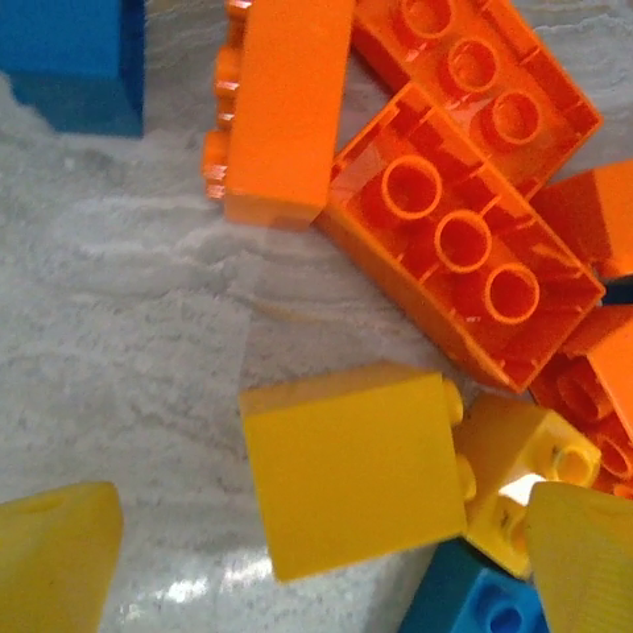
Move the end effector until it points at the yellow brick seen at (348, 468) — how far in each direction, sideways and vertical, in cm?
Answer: 0.5 centimeters right, then 0.5 centimeters up
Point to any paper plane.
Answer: can't see any paper plane
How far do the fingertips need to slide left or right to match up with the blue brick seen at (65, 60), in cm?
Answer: 4.4 centimeters left
